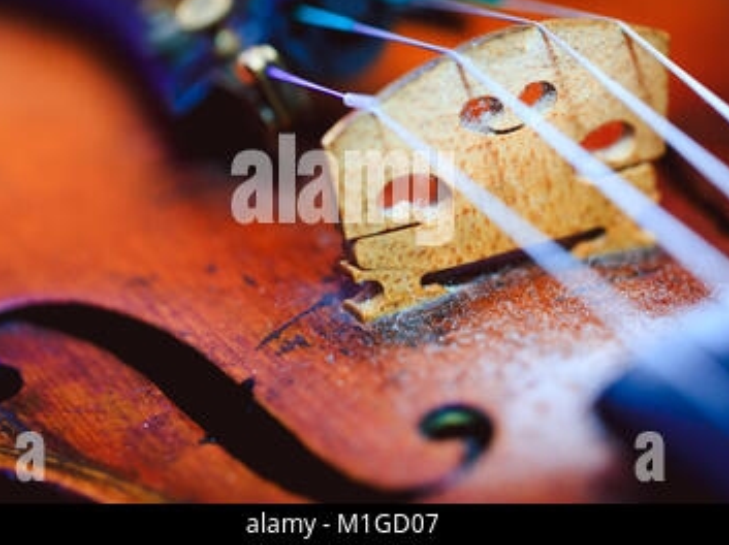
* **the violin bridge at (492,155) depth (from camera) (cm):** 12.4
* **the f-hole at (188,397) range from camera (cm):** 12.4
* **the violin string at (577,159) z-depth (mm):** 127
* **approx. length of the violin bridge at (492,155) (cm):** 3.9
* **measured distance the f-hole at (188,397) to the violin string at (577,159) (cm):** 5.0
